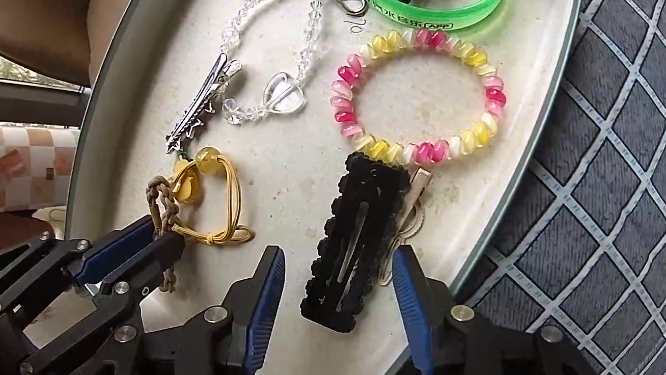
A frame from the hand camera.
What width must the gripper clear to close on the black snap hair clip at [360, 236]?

I'd estimate 3 centimeters.

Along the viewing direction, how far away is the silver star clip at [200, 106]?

About 15 centimeters.

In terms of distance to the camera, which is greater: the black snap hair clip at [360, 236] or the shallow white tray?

The black snap hair clip is more distant.

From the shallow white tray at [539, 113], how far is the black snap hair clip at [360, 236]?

It's about 9 centimeters.

